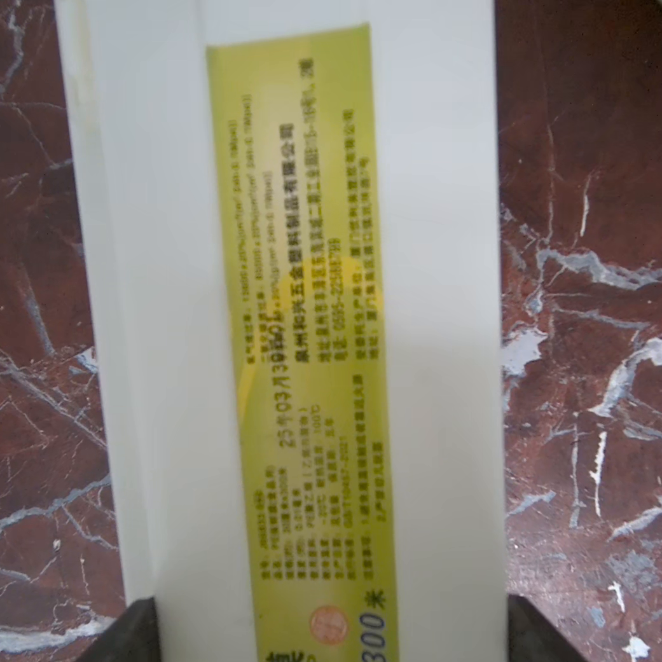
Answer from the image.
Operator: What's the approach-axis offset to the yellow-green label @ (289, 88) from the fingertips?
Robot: Approximately 1.1 inches
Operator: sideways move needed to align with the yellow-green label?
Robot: 0.3 inches left
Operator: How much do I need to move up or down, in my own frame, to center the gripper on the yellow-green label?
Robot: 3.8 inches up
